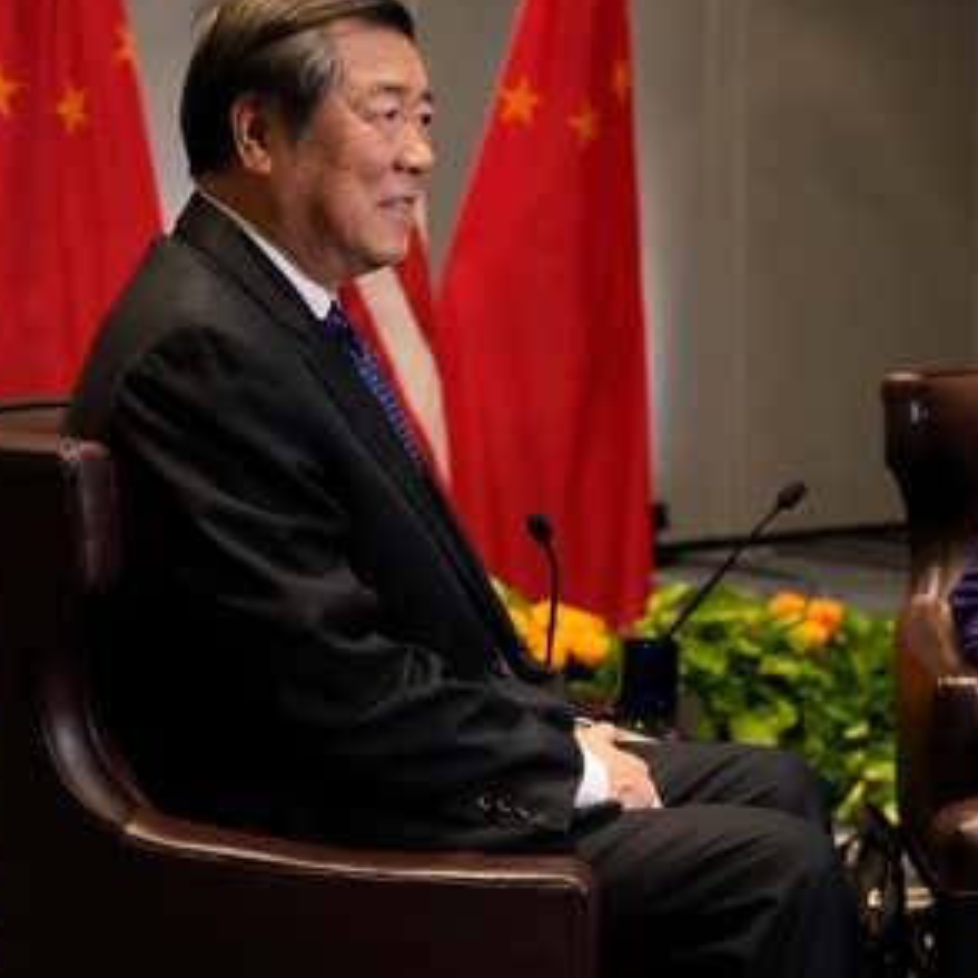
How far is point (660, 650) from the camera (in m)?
2.549
